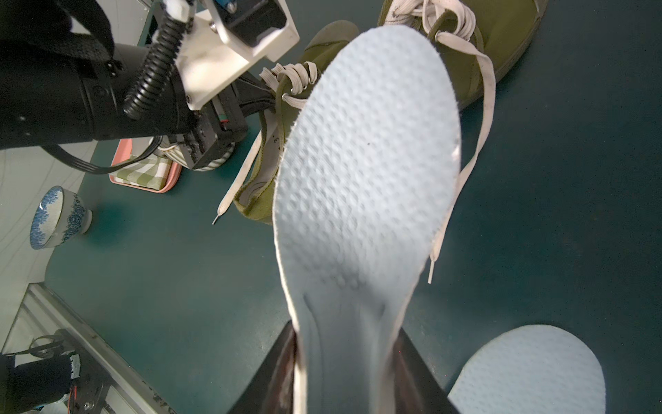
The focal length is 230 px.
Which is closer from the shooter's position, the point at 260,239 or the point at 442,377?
the point at 442,377

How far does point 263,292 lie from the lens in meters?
0.300

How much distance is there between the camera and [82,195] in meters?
0.548

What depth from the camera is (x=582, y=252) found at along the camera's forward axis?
196 mm

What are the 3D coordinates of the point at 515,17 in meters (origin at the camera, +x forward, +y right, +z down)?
(0.225, 0.176, -0.168)

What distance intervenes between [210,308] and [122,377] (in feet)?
0.614

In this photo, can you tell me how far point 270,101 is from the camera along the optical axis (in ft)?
0.778

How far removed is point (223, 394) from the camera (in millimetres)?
286

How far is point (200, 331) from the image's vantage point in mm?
322

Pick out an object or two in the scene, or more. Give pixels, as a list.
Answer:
- insole [365,179]

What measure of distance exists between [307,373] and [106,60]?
0.202 m

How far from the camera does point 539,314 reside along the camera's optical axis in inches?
7.74

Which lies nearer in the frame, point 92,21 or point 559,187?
point 92,21

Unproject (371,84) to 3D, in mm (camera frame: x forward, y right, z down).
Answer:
(76, 12, -36)

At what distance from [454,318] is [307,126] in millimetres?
223

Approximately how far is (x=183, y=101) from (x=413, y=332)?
0.278 meters

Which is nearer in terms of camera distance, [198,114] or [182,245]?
[198,114]

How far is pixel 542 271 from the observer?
0.202m
